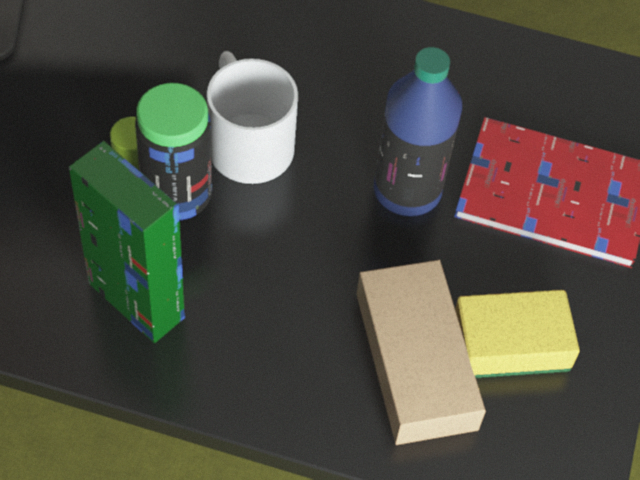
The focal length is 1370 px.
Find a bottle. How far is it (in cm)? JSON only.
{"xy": [418, 136], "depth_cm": 123.6}
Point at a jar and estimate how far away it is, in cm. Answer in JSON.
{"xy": [176, 145], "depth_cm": 122.3}
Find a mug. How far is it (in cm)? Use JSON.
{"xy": [251, 106], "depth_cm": 138.6}
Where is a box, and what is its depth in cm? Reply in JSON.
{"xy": [129, 240], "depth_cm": 113.0}
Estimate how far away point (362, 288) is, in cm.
125.9
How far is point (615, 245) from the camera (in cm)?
132.7
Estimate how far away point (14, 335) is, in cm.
125.1
